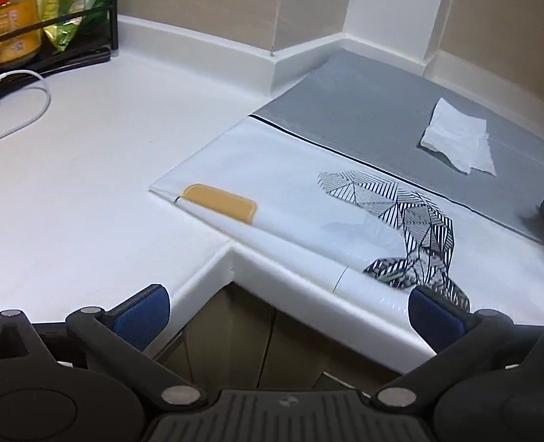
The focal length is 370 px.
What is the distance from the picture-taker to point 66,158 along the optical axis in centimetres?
32.1

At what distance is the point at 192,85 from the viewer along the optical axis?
1.507 feet

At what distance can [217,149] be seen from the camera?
0.34m

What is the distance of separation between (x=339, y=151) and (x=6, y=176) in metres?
0.34

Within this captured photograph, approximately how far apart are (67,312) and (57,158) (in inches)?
7.14

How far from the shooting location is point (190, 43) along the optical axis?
46.1cm

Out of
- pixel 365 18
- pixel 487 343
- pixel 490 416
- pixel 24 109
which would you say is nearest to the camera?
pixel 490 416

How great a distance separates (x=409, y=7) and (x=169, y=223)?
1.560ft

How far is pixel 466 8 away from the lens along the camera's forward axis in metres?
0.50

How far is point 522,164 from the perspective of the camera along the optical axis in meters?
0.40

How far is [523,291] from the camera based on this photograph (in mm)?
244

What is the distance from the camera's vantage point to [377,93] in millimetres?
470

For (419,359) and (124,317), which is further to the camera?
(419,359)

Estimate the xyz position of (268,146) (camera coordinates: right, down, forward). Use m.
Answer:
(-0.004, -0.071, 0.350)

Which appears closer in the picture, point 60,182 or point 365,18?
point 60,182

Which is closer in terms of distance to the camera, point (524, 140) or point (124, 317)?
point (124, 317)

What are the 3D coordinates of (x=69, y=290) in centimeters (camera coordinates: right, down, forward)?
(-13.6, 4.7, 22.0)

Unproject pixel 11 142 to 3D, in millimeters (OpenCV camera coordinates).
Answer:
(-290, -82, 329)

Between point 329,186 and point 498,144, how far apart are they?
0.29 m

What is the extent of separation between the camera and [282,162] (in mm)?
334

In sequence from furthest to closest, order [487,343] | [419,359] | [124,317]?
[419,359]
[124,317]
[487,343]

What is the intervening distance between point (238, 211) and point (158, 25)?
0.38 meters

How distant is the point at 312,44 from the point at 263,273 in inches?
14.35
